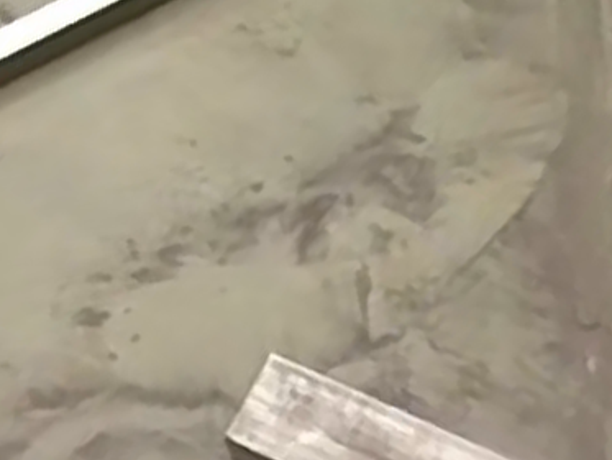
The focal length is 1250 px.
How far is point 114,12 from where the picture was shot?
1804 mm

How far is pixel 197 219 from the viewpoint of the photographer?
169.0cm

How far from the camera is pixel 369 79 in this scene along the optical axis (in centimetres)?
177.3

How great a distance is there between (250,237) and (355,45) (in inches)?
14.59

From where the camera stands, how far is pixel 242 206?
1.698m

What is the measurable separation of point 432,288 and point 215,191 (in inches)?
13.04

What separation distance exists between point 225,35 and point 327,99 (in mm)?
193

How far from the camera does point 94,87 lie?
68.51 inches

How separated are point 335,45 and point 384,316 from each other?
46.3 centimetres

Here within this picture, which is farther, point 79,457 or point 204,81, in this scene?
point 204,81

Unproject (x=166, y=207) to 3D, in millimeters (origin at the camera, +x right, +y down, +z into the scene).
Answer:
(-186, -30, 1684)

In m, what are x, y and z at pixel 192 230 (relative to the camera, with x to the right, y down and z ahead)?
(-0.149, 0.001, 1.664)

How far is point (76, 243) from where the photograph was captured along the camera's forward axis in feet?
5.400

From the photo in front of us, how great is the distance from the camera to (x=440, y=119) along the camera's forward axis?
5.601 ft

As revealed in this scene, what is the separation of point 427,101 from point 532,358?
0.416 metres

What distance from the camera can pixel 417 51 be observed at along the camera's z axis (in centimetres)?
176.4

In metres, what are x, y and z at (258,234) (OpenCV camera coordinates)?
(-0.062, 0.005, 1.633)

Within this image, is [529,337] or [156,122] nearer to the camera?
[529,337]

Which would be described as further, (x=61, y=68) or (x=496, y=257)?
(x=61, y=68)

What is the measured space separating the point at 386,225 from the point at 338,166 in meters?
0.117

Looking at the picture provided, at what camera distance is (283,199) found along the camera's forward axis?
1.642 metres
